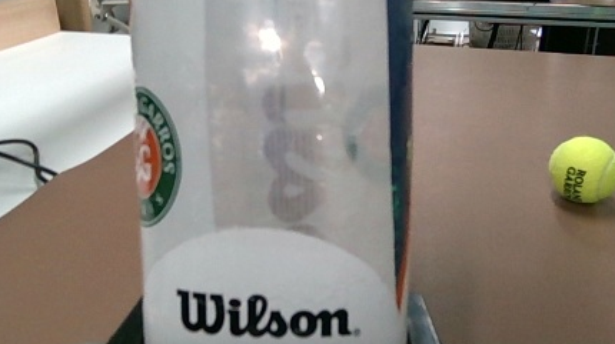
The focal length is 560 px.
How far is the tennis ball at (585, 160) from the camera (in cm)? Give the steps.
Physical span ≈ 6.6 cm
Opposite edges: (585, 137), (585, 203)
Span in the image = 203 − 137 = 66 px
Depth = focal length × physical span ÷ span in the image = 560 × 6.6 ÷ 66 = 56.0 cm
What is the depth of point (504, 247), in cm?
50.2
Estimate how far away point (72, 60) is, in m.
1.137
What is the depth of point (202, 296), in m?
0.106
